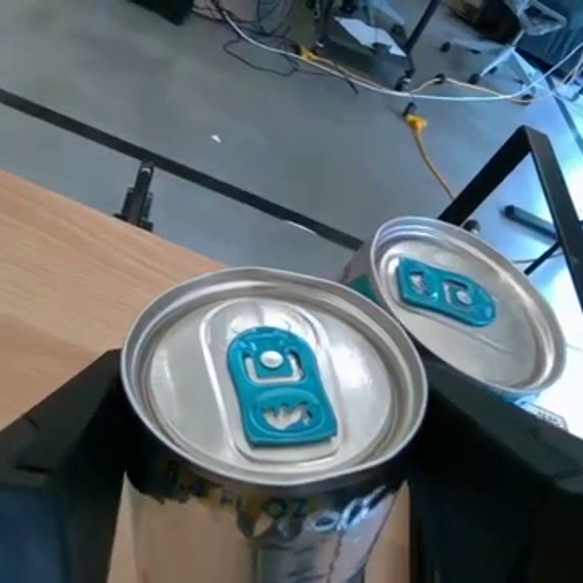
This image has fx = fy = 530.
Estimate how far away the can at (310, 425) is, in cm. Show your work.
True size ≈ 4.4 cm
Opposite edges: (140, 425), (418, 425)
Size in the image = 418 − 140 = 278 px
Distance from the camera = focal length × true size / size in the image = 530 × 4.4 / 278 = 8.4 cm
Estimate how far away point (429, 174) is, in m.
2.476
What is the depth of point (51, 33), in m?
2.104
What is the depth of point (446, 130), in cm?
284.5
